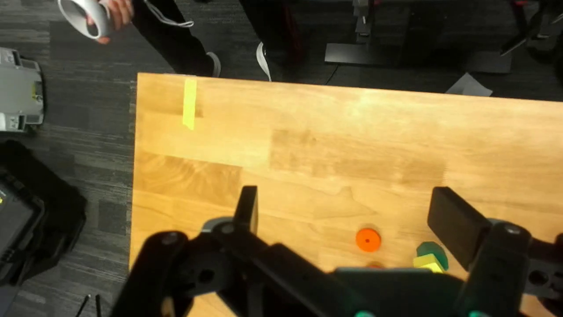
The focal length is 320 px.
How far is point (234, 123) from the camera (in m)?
0.557
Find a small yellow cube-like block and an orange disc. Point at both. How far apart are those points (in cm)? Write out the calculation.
Small yellow cube-like block: pixel (427, 261), depth ≈ 42.7 cm
Orange disc: pixel (368, 239), depth ≈ 50.3 cm
Gap across the image ≈ 5.8 cm
Depth gap = 50.3 - 42.7 = 7.6 cm
Total distance = sqrt(gap across the image^2 + depth gap^2) = sqrt(5.8^2 + 7.6^2) = 9.6 cm
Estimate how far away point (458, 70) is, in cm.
110.4
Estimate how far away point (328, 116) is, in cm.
50.9
